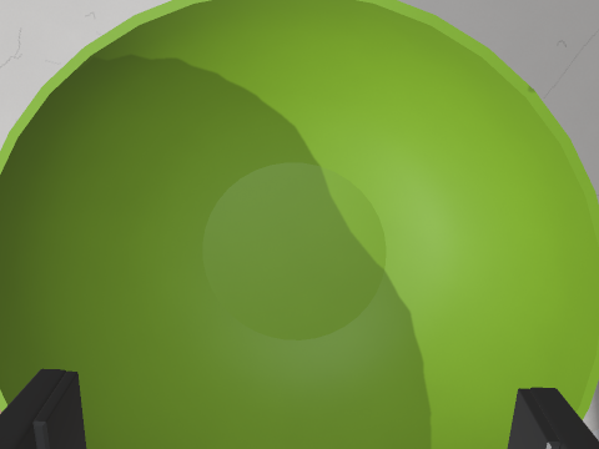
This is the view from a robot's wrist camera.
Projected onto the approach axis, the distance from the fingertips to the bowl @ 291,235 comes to 15.2cm.
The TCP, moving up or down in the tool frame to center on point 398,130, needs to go 2.9cm up.
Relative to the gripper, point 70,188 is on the left.
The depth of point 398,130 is 23.4cm.
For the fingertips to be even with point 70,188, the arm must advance 11.6cm.
